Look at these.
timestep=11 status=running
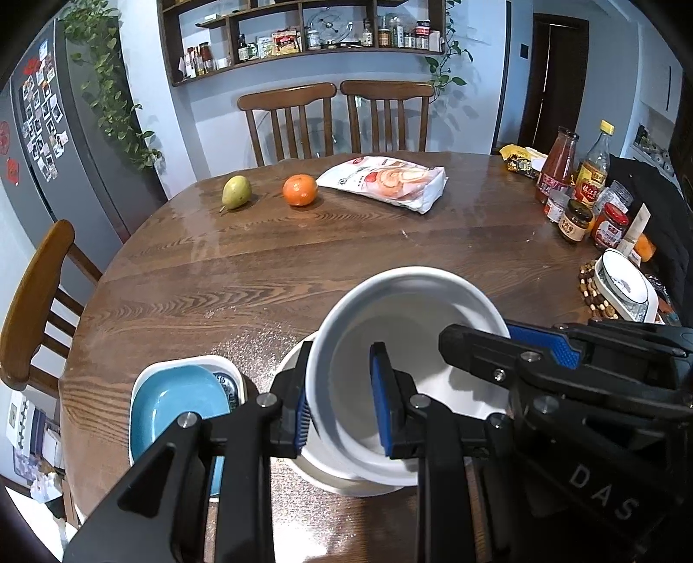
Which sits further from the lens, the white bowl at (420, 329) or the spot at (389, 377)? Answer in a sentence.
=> Of the spot at (389, 377) and the white bowl at (420, 329), the more distant from the viewpoint is the white bowl at (420, 329).
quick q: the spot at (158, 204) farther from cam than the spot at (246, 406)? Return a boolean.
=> True
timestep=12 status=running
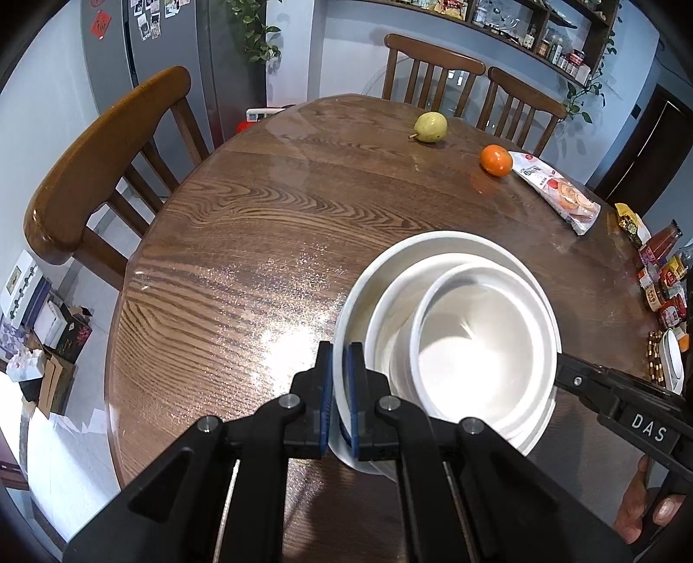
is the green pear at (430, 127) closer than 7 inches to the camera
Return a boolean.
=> False
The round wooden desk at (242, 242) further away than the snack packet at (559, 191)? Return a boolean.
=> False
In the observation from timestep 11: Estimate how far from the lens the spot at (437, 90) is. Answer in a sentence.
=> Seen from the camera, the spot at (437, 90) lies at a depth of 40.0 inches.
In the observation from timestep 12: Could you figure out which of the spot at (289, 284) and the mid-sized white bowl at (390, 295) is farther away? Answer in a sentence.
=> Of the spot at (289, 284) and the mid-sized white bowl at (390, 295), the one with the larger depth is the spot at (289, 284).
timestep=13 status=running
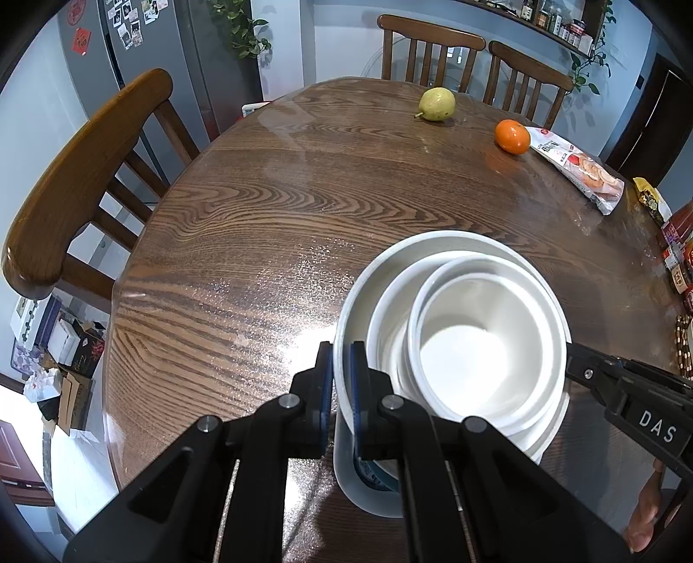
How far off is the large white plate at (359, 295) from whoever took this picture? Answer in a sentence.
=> The large white plate at (359, 295) lies at roughly 4.8 inches from the camera.
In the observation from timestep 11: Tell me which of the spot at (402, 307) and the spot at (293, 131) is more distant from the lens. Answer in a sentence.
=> Comparing the spot at (402, 307) with the spot at (293, 131), the object at greater depth is the spot at (293, 131).
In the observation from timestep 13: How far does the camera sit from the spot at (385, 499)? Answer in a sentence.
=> The estimated depth of the spot at (385, 499) from the camera is 4.7 inches.
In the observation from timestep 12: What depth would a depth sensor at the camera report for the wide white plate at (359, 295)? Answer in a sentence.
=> The wide white plate at (359, 295) is at a depth of 4.8 inches.
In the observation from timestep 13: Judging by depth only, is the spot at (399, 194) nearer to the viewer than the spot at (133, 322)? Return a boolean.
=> False
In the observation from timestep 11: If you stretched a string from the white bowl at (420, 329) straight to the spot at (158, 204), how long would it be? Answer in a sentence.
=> The direct distance between the white bowl at (420, 329) and the spot at (158, 204) works out to 62.0 inches.
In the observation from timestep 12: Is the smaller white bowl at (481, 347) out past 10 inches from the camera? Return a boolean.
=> False
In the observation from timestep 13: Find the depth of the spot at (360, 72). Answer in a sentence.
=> The depth of the spot at (360, 72) is 40.0 inches.
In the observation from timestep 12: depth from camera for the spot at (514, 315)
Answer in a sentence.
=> Relative to the camera, the spot at (514, 315) sits at a depth of 5.2 inches.
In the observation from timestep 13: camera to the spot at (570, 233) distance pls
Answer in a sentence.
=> The camera depth at the spot at (570, 233) is 9.9 inches.
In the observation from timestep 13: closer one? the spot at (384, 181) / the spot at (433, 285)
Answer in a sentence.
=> Between the spot at (384, 181) and the spot at (433, 285), the one more in the foreground is the spot at (433, 285).
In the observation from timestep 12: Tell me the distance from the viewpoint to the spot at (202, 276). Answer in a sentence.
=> From the lens, the spot at (202, 276) is about 9.0 inches away.
